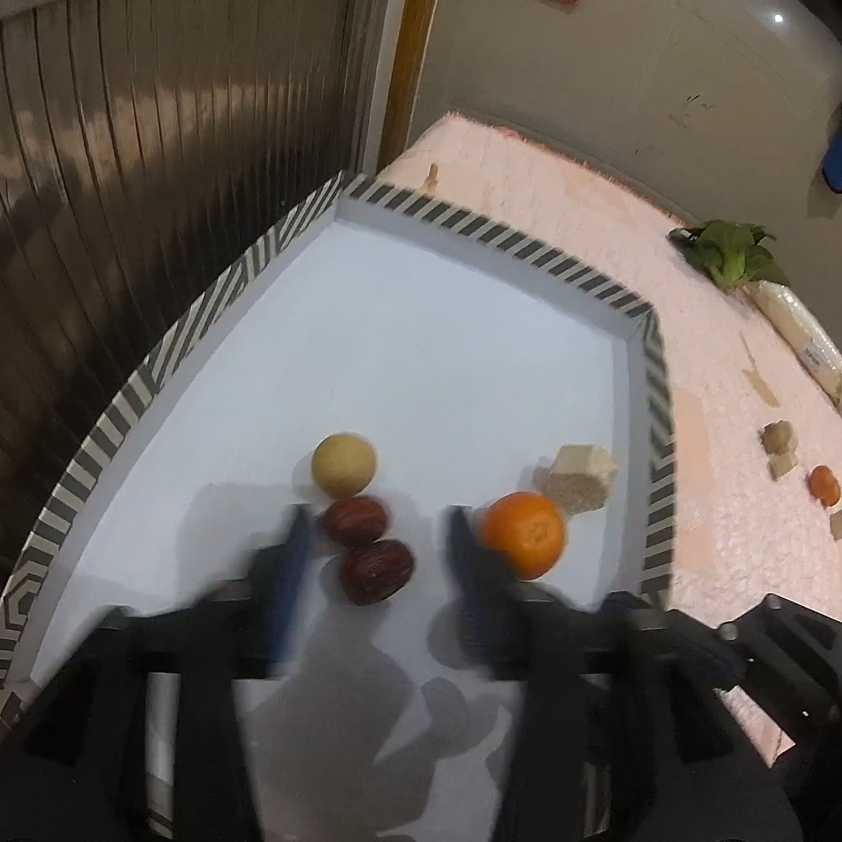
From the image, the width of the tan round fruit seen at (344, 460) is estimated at 2.4 centimeters.
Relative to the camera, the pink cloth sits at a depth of 34.9 centimeters.
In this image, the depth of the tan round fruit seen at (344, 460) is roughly 14.2 centimeters.
